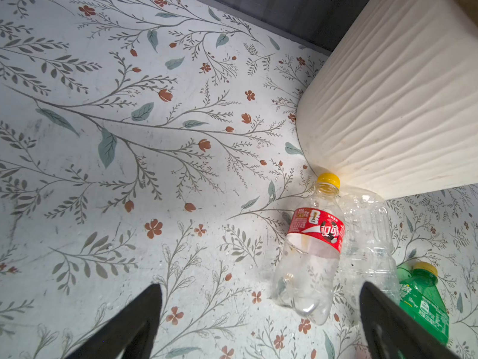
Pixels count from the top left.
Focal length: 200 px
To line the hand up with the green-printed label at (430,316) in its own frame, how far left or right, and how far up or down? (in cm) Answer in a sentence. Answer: In gripper coordinates, pointing the fingers straight at the green-printed label at (430,316) calls for a shift of 22.4 cm to the right and 18.0 cm down.
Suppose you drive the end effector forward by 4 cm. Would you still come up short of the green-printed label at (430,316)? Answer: yes
